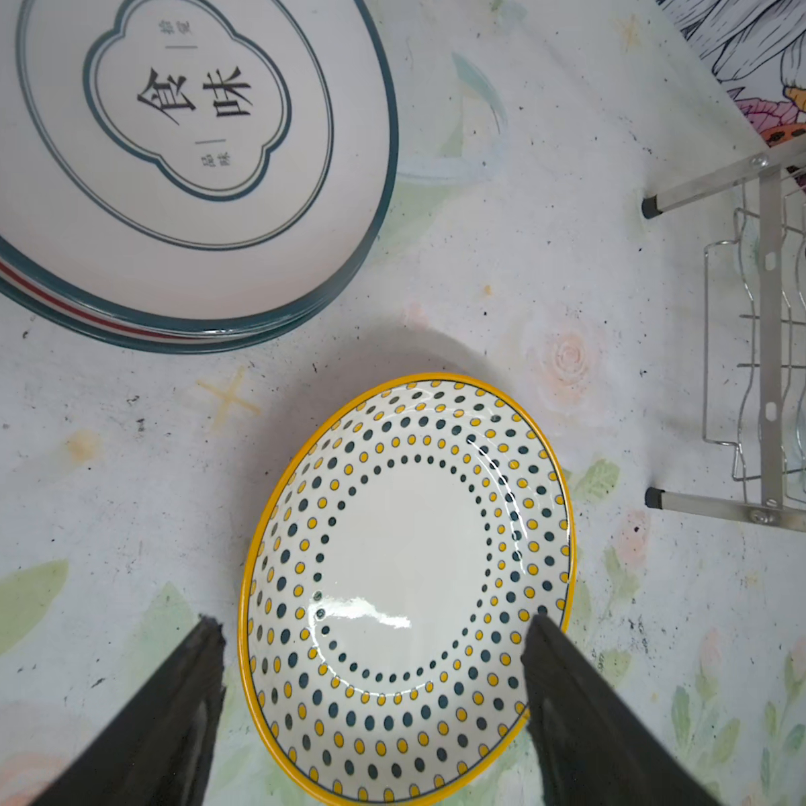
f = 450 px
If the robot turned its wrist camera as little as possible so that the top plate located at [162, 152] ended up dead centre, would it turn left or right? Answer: left
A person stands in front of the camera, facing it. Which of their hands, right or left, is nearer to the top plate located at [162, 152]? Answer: right
